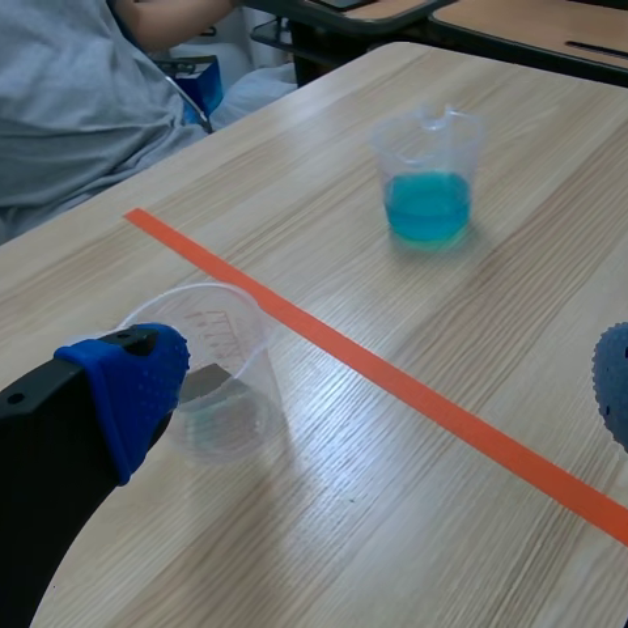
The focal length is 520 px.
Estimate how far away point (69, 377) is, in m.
0.080
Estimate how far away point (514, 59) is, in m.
0.766
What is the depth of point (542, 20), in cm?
81.4
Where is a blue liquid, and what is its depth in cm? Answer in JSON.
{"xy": [427, 203], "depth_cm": 42.4}
